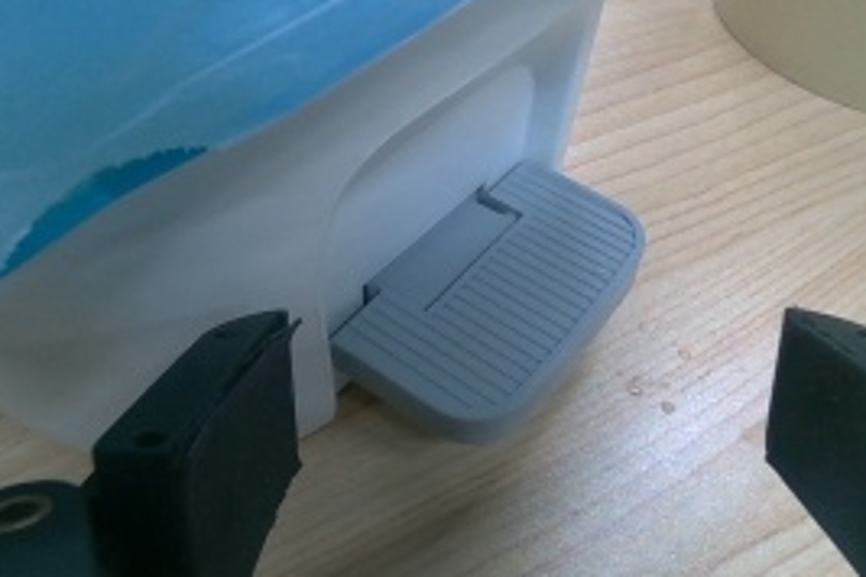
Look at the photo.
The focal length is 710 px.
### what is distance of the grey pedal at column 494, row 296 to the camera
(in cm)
Around 14.5 centimetres.

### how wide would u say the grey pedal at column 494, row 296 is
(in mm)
Close to 41 millimetres.

